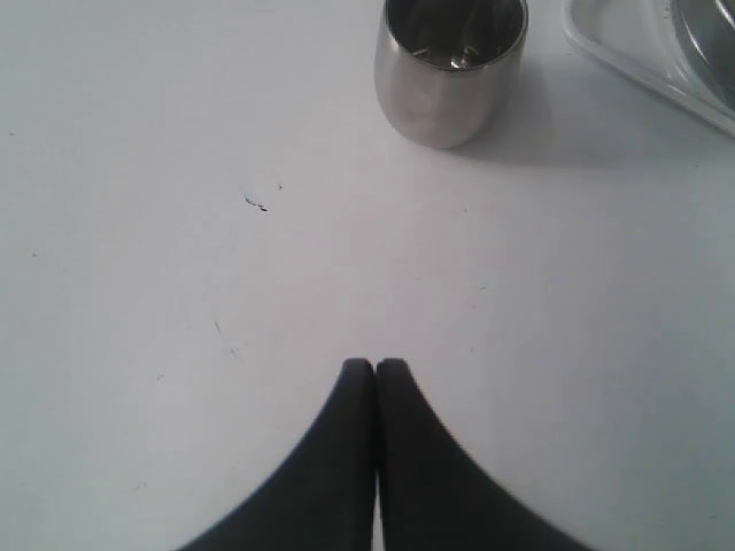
how far away is the spot at pixel x=39, y=525 from the camera in this shot
In centimeters, please. Format: JSON Answer: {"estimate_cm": 24.5}
depth from camera for the spot at pixel x=190, y=124
In centimeters, please. Format: JSON Answer: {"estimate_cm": 32.4}
Find the distance between the spot at pixel x=402, y=123 and the spot at pixel x=405, y=462. In centimeters, please. Format: JSON Answer: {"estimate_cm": 23.2}
